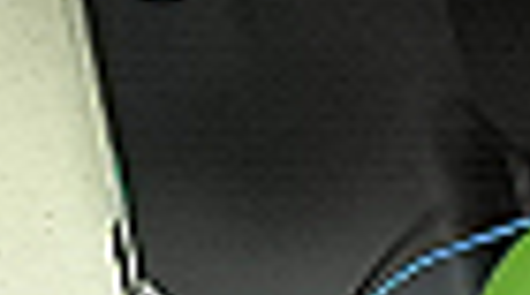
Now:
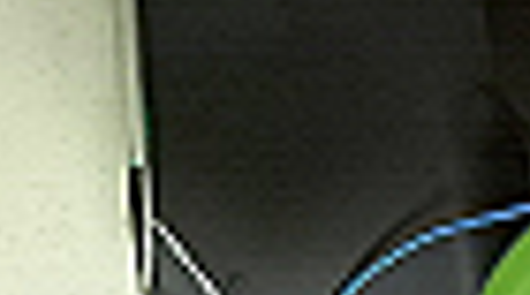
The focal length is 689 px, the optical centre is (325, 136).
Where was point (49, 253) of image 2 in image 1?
[33, 264]
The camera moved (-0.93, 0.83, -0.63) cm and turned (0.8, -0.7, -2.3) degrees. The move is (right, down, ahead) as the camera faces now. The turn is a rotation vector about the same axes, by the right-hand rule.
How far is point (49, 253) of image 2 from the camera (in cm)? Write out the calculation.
Same point in image 1: (33, 264)
Lens distortion: small
Corrected for the turn = (33, 264) rotated by (-0.8, 0.7, 2.3) degrees = (37, 262)
Disparity in x = 37 - 49 = -12 px
Pixels from centre = 37 - 325 = -288 px
Depth = (focal length × move right - pixels from centre × move ahead) / disparity = (689 × (-0.93) - (-288) × (-0.63)) / (-12) = (-640.77 - 181.44) / (-12) = -822.21 / (-12) = 68.5 cm
